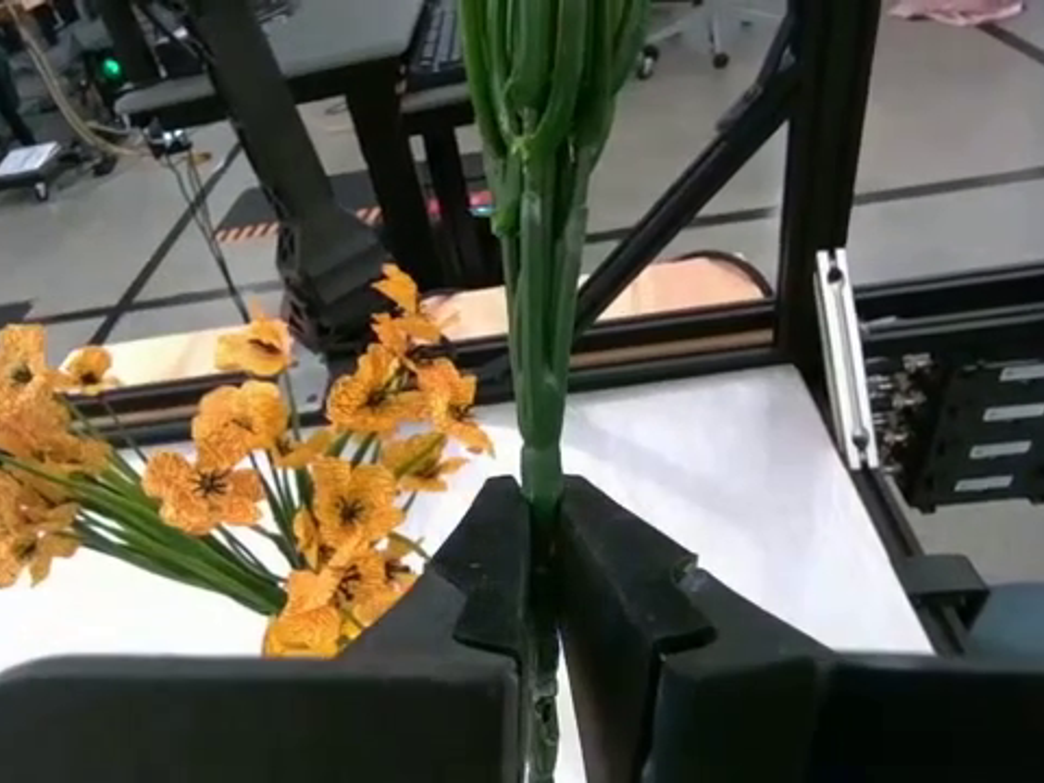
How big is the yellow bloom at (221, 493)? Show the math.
Physical size ≈ 3.3 cm
Edges: (148, 493), (262, 493)
Size in pixels = 262 − 148 = 114 px
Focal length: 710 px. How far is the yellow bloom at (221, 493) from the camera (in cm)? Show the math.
Depth = focal length × physical size / size in pixels = 710 × 3.3 / 114 = 20.6 cm
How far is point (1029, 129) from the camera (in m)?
2.435
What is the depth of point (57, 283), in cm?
307.8
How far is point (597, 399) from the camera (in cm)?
57.4
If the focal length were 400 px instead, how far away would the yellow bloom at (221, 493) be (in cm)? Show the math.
Depth = focal length × physical size / size in pixels = 400 × 3.3 / 114 = 11.6 cm
